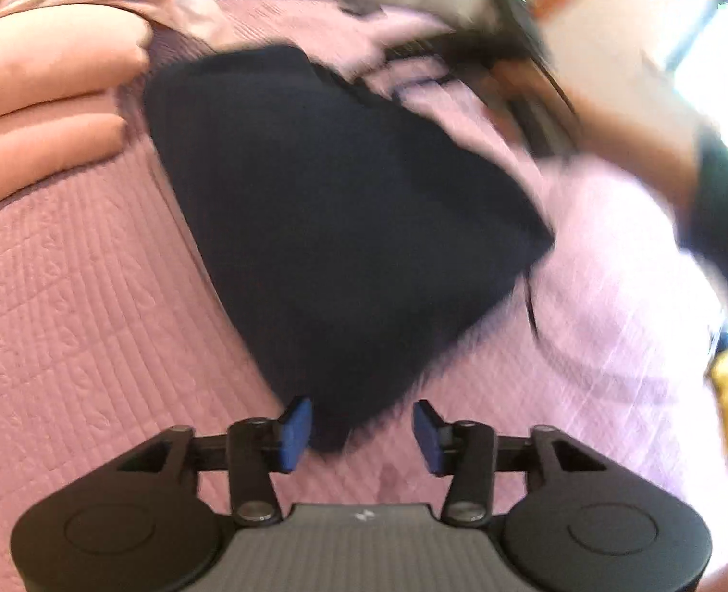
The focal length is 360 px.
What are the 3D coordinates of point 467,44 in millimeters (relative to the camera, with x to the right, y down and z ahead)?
(88, -214, 236)

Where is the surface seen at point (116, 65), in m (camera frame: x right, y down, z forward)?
(-0.236, -0.226, 0.224)

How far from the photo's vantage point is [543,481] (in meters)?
0.064

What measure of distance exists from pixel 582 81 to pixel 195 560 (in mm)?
1833

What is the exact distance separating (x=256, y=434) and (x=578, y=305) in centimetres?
41.8

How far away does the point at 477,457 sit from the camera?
7.6 centimetres

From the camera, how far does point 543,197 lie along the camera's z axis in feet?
1.594

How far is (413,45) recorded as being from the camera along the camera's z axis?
24.8cm

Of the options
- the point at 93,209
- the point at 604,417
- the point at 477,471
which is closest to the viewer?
the point at 477,471

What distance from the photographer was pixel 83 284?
0.208 metres

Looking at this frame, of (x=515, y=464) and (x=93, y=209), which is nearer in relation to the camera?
(x=515, y=464)

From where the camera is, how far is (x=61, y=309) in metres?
0.192

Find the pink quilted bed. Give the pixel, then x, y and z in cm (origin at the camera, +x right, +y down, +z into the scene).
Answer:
(77, 315), at (-20.8, 1.1, 19.6)

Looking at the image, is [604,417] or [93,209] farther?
[604,417]

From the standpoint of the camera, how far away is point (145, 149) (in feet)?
0.956

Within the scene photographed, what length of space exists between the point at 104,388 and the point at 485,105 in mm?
377

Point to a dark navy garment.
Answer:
(326,218)

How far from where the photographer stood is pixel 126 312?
0.694 feet

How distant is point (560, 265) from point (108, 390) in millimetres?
489
